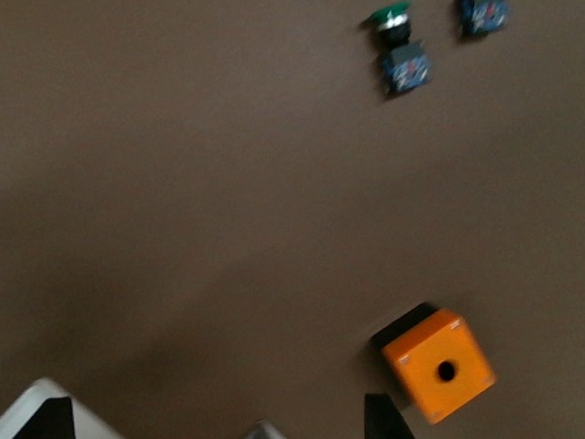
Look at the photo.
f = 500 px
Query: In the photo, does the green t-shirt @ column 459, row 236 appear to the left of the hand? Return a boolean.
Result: not found
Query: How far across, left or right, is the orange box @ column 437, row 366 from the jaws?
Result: 18.7 centimeters to the right
